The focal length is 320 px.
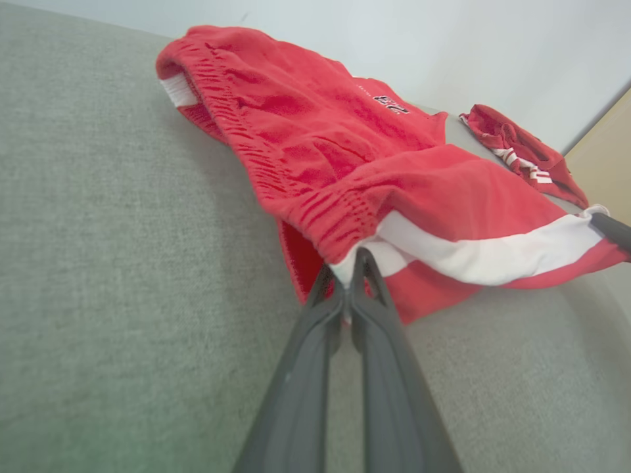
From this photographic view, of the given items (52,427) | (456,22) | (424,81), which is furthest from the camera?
(424,81)

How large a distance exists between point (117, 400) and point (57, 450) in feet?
0.059

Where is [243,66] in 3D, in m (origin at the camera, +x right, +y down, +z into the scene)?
(-0.040, -0.096, 0.183)

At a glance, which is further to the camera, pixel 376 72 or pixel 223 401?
pixel 376 72

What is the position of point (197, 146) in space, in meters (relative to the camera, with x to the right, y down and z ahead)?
(-0.066, -0.051, 0.185)

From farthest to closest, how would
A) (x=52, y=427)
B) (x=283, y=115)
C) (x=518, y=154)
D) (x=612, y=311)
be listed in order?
1. (x=518, y=154)
2. (x=612, y=311)
3. (x=283, y=115)
4. (x=52, y=427)

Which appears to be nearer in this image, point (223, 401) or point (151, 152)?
point (223, 401)

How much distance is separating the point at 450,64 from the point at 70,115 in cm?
72.1

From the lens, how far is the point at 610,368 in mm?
216

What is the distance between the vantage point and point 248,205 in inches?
6.64

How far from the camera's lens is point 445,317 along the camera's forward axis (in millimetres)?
175

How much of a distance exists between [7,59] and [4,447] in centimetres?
20.2

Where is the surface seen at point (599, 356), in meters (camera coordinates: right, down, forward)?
(0.223, 0.094, 0.219)

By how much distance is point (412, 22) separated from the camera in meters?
0.569

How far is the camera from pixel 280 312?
0.137 meters

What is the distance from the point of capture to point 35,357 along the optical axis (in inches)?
3.84

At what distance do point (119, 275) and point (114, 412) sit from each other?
4.8 cm

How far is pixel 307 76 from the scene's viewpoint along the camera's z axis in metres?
0.222

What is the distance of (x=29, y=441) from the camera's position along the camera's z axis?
86 mm

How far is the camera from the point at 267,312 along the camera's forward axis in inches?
5.30

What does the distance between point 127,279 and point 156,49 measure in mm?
217

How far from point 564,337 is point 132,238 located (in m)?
0.281
